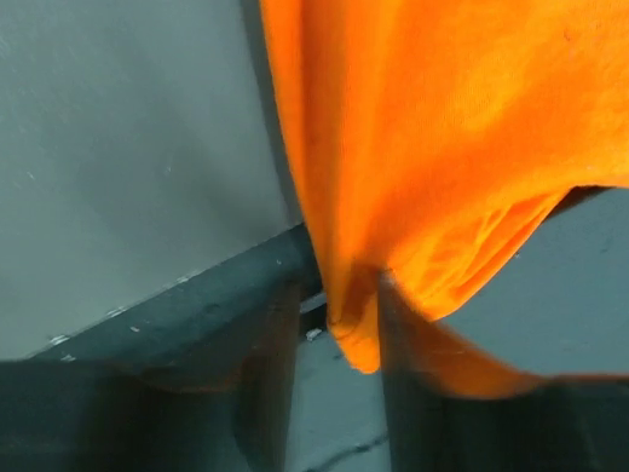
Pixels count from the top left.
[request] What distance separates the spot at (50,132) from the camera?
[reply] Depth: 121 mm.
[request] Does the orange hem @ (485,87) fall at a range of less than 67 mm from the camera?
[reply] no
[request] Which is closer: the spot at (289,9), the spot at (273,235)?
[reply] The spot at (289,9) is in front.
[request] What margin of depth does the spot at (359,326) have over the spot at (273,22)?
[reply] The spot at (359,326) is 41 mm farther back.
[request] Work out how far the spot at (90,360) is from the camera's viewpoint.
[reply] Around 155 mm.
